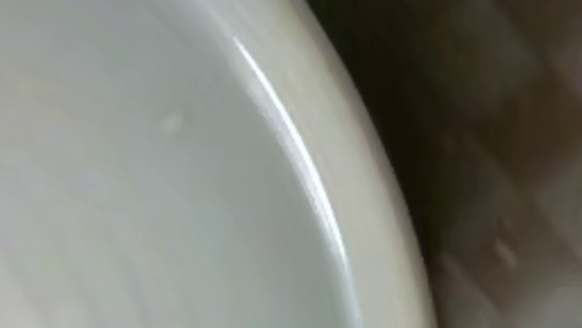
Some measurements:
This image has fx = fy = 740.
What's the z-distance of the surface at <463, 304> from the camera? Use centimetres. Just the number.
9.9

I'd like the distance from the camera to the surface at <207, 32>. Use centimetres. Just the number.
9.7

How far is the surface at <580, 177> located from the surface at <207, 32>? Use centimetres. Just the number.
5.2

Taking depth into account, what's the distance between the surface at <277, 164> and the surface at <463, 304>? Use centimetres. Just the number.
3.2

